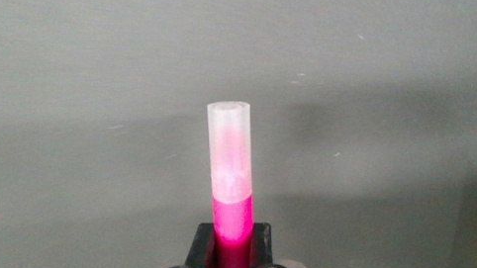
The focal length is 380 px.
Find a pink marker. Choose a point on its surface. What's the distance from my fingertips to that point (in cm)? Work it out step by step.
Where the fingertips would meet: at (235, 262), depth ≈ 16.4 cm
Pink marker: at (229, 118), depth ≈ 12.9 cm
Forward = object depth - fingertip depth = 12.9 - 16.4 = -3.5 cm
Right of the fingertips ≈ 0.0 cm
Down from the fingertips ≈ -6.2 cm
Distance = √(forward² + right² + down²) = √((-3.5)² + 0.0² + (-6.2)²) = 7.1 cm
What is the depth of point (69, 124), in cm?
20.2
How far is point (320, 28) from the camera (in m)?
0.191
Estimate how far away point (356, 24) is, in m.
0.191
